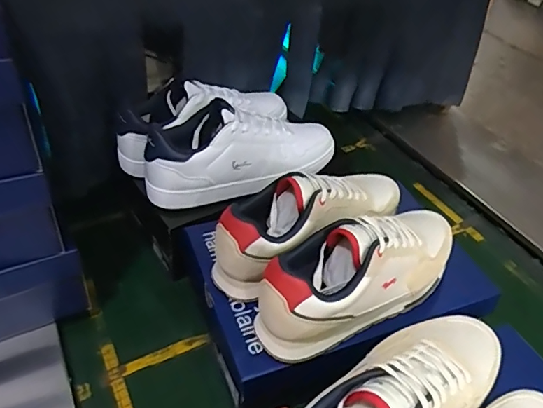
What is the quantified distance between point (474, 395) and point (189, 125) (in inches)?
19.45

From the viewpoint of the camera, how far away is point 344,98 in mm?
1015

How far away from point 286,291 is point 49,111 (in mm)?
553

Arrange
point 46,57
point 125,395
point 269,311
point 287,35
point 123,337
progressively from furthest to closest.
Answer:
point 287,35
point 123,337
point 46,57
point 125,395
point 269,311

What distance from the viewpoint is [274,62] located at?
84.8cm

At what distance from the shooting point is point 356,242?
47.7 centimetres

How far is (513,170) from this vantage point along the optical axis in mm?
1122

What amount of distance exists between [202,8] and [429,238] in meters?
0.455

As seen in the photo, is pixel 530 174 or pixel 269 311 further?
pixel 530 174

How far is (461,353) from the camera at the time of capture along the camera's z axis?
1.523 feet

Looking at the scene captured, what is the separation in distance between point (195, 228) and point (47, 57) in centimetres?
31.2

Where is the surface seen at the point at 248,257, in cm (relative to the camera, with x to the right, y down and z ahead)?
(-2.5, 5.9, 51.0)

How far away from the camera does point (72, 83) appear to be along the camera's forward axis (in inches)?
28.15

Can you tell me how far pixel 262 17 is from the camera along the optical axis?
2.438ft

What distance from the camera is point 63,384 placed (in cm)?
68.0

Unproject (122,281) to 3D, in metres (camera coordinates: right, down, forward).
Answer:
(-0.224, 0.116, 0.701)

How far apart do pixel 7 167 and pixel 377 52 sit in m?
0.733

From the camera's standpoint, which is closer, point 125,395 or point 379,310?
point 379,310

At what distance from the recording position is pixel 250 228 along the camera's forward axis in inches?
19.60

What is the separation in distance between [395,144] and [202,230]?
0.580 metres

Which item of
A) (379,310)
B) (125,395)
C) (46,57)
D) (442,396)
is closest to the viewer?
(442,396)

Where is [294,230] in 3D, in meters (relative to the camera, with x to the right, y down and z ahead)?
(0.026, 0.029, 0.524)

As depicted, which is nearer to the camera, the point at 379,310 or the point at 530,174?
the point at 379,310
